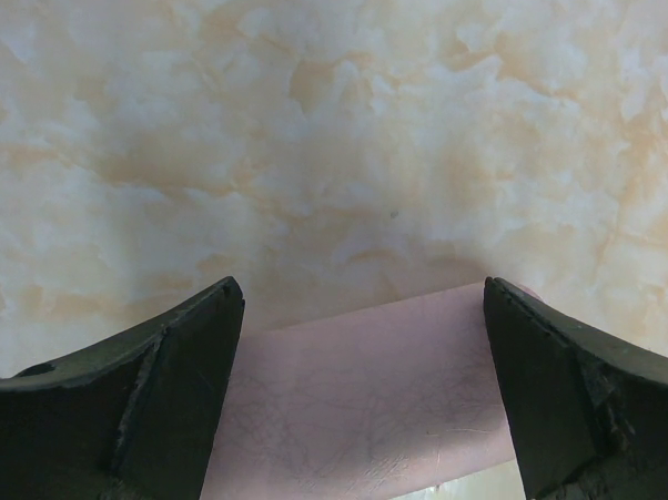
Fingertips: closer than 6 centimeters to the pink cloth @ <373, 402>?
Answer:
Yep.
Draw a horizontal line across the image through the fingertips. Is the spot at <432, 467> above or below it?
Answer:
Below.
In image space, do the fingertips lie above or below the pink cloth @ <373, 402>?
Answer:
Above.
